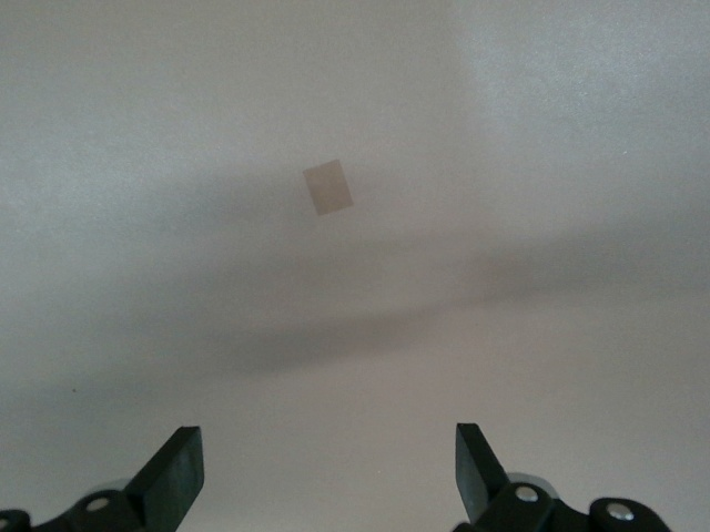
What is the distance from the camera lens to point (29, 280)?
0.302 metres

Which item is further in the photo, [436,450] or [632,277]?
[436,450]

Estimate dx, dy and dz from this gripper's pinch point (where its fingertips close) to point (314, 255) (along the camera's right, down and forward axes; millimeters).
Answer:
(-19, -72, 119)

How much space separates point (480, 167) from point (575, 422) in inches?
7.68

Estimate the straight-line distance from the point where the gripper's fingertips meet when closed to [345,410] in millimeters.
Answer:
157

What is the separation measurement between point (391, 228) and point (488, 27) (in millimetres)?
127

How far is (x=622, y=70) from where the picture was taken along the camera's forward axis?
0.240 m

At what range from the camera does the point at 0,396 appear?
0.333m

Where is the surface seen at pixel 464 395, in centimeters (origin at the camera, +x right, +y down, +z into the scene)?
(7.5, 8.9, 30.5)

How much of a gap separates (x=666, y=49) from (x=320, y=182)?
208 millimetres

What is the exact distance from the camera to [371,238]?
27.7 centimetres

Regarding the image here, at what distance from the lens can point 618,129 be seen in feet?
0.816

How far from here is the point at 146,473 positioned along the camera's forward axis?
118mm

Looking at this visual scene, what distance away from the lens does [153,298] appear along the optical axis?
30.0 centimetres

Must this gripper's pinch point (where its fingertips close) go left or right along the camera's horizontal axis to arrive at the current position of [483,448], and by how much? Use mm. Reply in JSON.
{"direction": "right", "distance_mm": 48}

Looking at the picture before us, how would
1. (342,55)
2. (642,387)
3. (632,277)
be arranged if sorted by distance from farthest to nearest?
1. (642,387)
2. (632,277)
3. (342,55)

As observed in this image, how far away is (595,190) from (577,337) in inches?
3.86

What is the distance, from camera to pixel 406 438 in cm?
31.9

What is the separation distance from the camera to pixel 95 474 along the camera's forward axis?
1.146 feet

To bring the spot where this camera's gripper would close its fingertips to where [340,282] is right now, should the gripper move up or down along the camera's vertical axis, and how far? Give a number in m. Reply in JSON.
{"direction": "up", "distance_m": 0.055}

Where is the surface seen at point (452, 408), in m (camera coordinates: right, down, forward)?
(0.067, 0.099, 0.309)

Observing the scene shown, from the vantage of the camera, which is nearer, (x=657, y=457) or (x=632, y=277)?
(x=632, y=277)

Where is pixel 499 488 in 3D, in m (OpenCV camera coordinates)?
(0.037, 0.057, 0.112)

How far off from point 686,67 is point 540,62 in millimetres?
79

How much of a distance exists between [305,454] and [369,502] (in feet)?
0.217

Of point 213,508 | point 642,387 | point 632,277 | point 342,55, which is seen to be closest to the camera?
point 342,55
